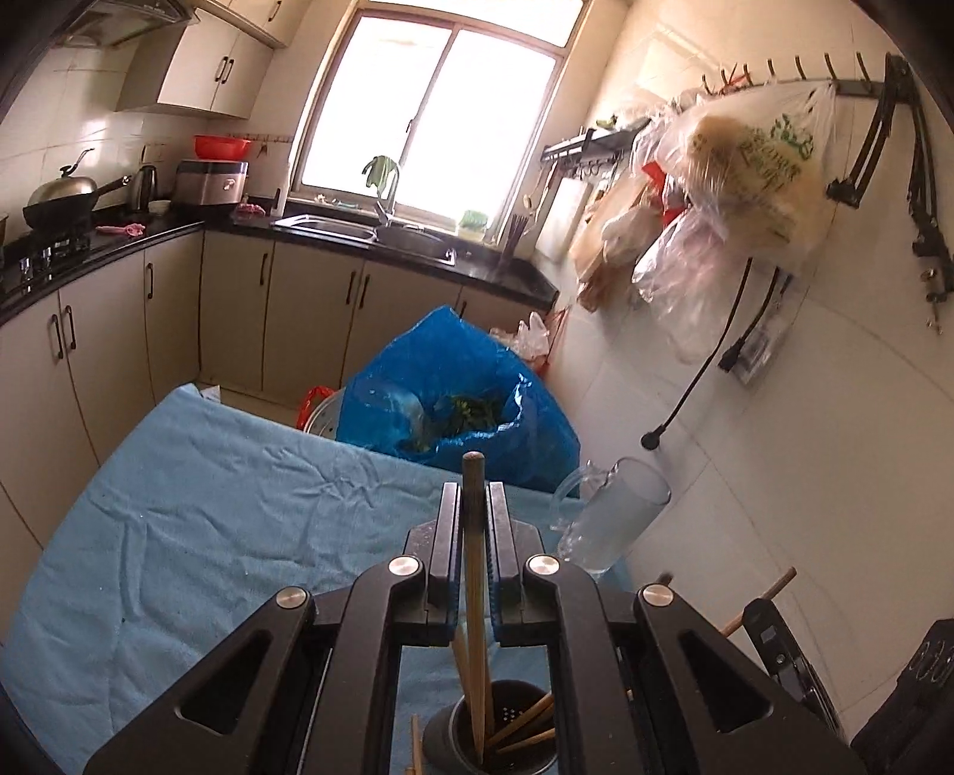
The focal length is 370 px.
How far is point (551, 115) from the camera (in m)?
1.368
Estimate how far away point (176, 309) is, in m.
1.053
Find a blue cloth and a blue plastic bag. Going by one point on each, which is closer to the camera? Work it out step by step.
Blue cloth: at (216, 507), depth ≈ 31.8 cm
Blue plastic bag: at (395, 407), depth ≈ 68.0 cm
Compare the depths: 31.8 < 68.0
Answer: blue cloth
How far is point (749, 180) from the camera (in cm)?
28.5
